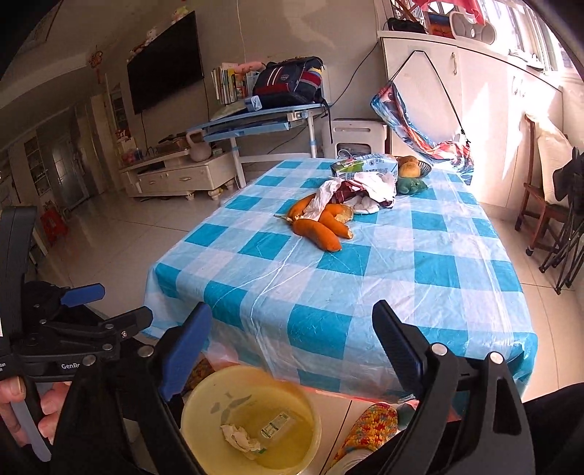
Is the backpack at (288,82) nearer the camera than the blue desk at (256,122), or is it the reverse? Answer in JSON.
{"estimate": "backpack"}
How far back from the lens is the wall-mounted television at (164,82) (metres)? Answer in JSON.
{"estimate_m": 1.5}
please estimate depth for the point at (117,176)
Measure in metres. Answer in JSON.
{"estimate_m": 2.9}
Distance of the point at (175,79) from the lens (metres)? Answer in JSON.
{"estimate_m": 1.4}
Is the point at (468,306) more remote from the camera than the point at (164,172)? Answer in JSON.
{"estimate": false}
